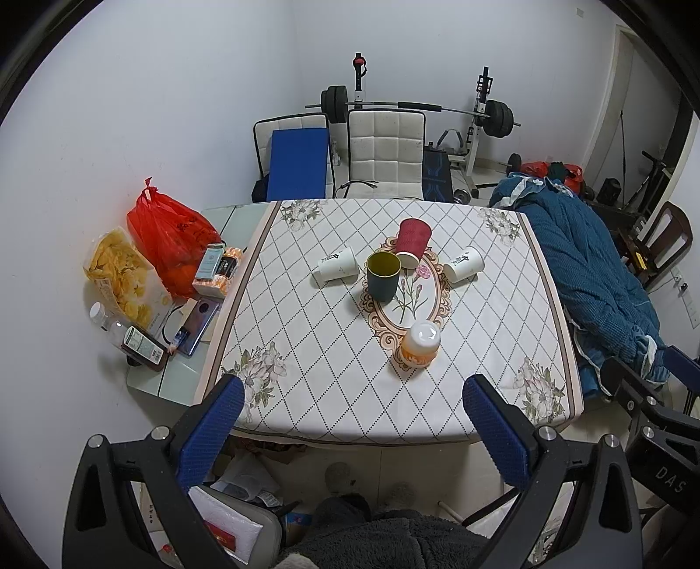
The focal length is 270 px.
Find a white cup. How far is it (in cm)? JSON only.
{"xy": [467, 263], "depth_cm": 59.3}
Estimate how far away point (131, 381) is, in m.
0.513
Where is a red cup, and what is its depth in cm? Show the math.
Position in the image: (414, 232)
Opposite edges: (397, 240), (426, 246)
Size in the image = sqrt((426 - 397)^2 + (246 - 240)^2) = 30 px
Real size ≈ 7.3 cm
Depth = focal length * real size / size in the image = 270 * 7.3 / 30 = 65.7 cm
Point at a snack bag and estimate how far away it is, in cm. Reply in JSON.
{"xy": [130, 285], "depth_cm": 47.6}
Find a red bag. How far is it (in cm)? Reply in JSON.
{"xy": [173, 236], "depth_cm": 58.0}
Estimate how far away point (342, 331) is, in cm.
57.6
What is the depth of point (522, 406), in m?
0.449
